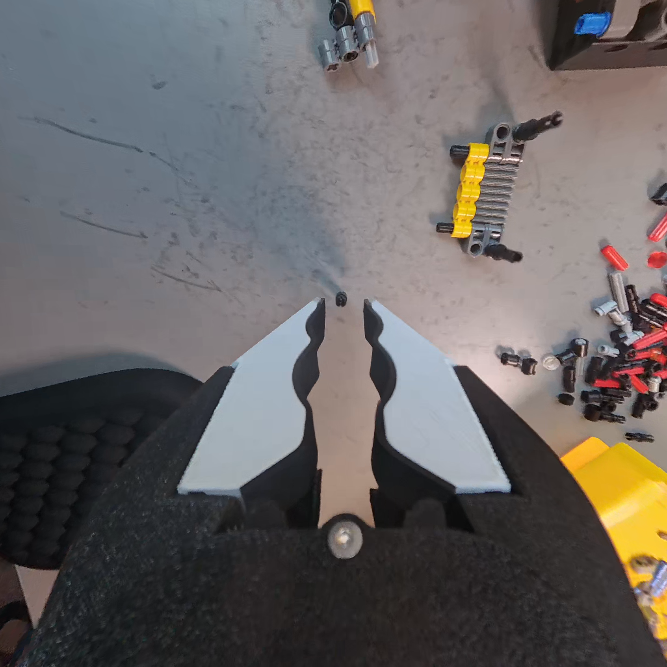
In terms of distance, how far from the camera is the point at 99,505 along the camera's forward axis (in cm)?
6.3

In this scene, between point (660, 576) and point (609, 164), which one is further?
point (660, 576)

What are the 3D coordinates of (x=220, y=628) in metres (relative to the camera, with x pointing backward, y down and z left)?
(-0.043, 0.039, 0.015)

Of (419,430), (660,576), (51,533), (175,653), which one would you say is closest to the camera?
(175,653)

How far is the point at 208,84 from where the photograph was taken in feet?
0.440

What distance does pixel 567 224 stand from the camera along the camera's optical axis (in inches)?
5.92

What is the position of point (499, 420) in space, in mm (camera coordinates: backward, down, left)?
(-75, 21, -41)

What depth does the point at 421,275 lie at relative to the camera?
0.533 ft

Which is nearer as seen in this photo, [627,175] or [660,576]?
[627,175]

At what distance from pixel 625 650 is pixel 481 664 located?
2.1cm

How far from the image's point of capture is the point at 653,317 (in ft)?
0.533

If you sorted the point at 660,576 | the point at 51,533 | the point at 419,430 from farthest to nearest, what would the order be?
the point at 660,576 → the point at 51,533 → the point at 419,430

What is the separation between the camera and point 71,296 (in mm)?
170

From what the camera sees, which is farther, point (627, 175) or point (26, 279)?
point (26, 279)

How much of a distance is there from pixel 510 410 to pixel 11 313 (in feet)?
0.768

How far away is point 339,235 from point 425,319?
0.065 m

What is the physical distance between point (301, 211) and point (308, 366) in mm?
85

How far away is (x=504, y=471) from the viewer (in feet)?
0.210

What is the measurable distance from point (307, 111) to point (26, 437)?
0.219 meters

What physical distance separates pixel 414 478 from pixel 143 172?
0.544ft

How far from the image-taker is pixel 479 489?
0.061m

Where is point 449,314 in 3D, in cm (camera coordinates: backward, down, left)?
(-17.0, -1.1, -6.5)

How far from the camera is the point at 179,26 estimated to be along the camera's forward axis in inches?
5.00
